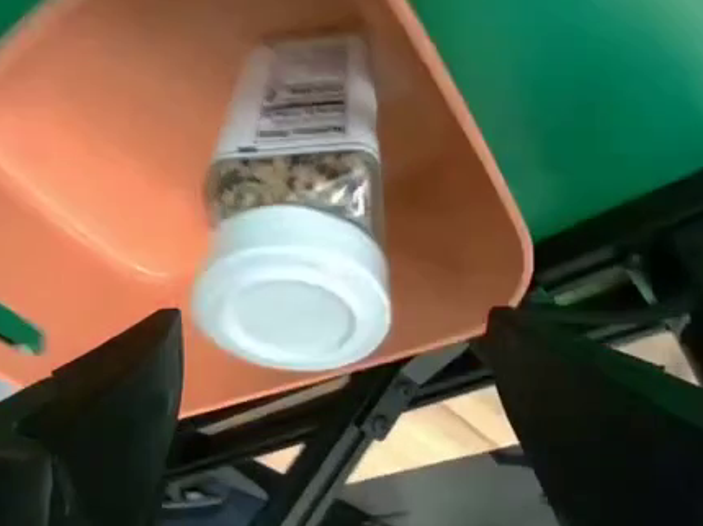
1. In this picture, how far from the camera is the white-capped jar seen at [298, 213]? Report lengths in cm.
I'd say 11.1 centimeters.
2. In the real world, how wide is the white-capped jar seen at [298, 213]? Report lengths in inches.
That'd be about 1.6 inches.
